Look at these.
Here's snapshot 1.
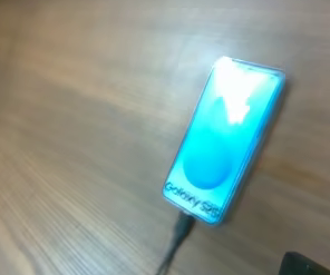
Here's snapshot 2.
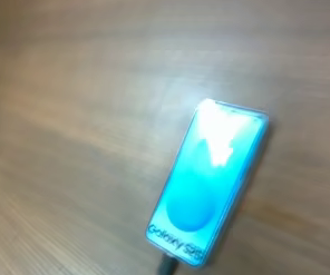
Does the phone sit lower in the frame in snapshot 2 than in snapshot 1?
yes

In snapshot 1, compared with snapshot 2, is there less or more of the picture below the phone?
more

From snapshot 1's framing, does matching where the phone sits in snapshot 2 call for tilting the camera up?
yes

